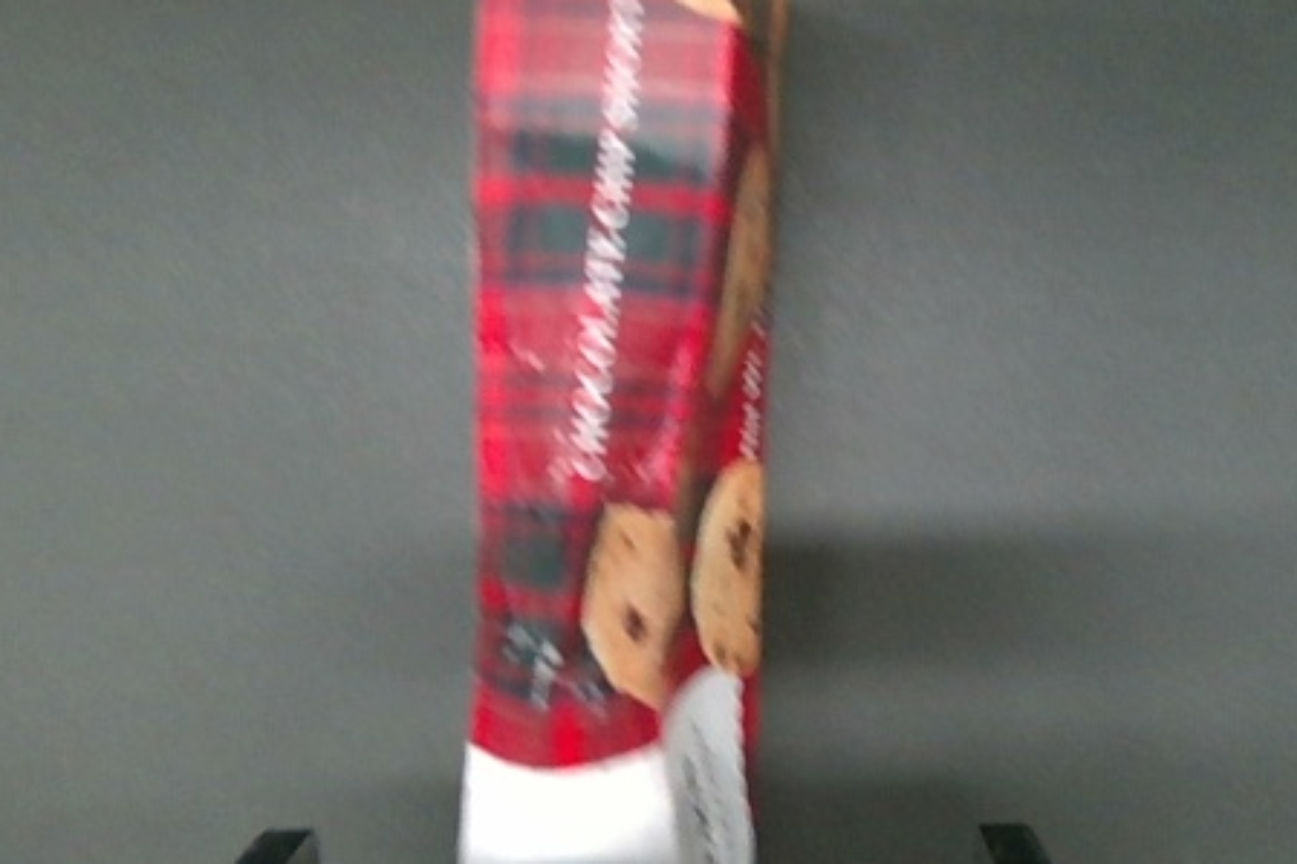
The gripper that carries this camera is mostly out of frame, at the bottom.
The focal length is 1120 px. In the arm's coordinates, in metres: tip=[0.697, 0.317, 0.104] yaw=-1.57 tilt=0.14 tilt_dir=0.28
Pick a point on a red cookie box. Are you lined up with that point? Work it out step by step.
Red cookie box: at (622, 342)
Where the gripper would land: (646, 804)
Offset right in the picture ≈ -0.002 m
Offset up in the picture ≈ 0.071 m
Picture right, in the arm's axes = (cos(yaw), sin(yaw)) = (cos(-1.57), sin(-1.57)) = (0.001, -1.000)
Picture up, in the arm's axes = (-sin(yaw), cos(yaw)) = (1.000, 0.001)
Move = offset right * picture right + offset up * picture up = -0.002 * (0.001, -1.000) + 0.071 * (1.000, 0.001) = (0.071, 0.002) m
New position = tip + move = (0.697, 0.317) + (0.071, 0.002) = (0.768, 0.319) m
Distance to move = sqrt(0.071^2 + 0.002^2) = 0.071 m
Lined up (within 0.02 m)? 0.071 >= 0.02, so no
